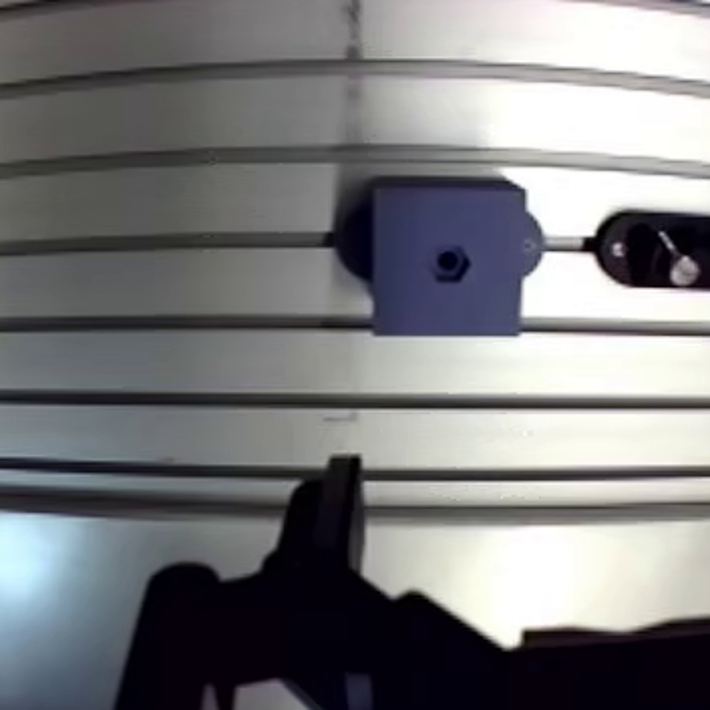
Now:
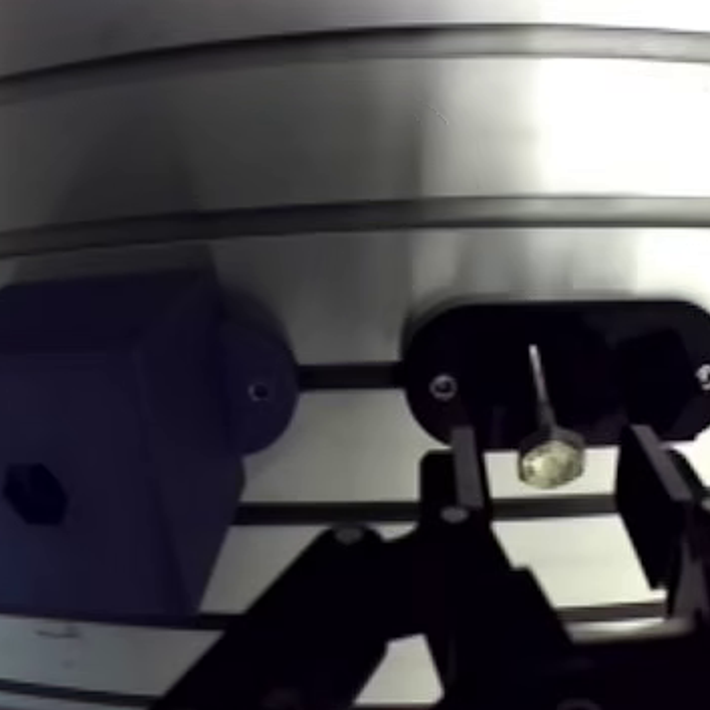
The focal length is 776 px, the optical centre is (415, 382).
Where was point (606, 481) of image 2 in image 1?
[690, 316]
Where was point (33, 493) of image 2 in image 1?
[449, 264]
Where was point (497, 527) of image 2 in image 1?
[633, 339]
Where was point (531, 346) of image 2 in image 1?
[661, 232]
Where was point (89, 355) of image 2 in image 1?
[502, 192]
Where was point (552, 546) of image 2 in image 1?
[660, 353]
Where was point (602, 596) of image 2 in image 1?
[685, 390]
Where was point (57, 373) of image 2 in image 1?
[483, 199]
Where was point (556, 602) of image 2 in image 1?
[659, 392]
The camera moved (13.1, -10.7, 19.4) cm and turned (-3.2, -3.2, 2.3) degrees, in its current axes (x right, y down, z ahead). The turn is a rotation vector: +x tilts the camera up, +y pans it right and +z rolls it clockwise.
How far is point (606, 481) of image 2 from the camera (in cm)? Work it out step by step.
In image 1: (690, 316)
Lens distortion: too large to triangulate
Estimated depth ≈ 25.3 cm
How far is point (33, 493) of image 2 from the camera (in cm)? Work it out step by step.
In image 1: (449, 264)
Lens distortion: too large to triangulate
Estimated depth ≈ 17.5 cm
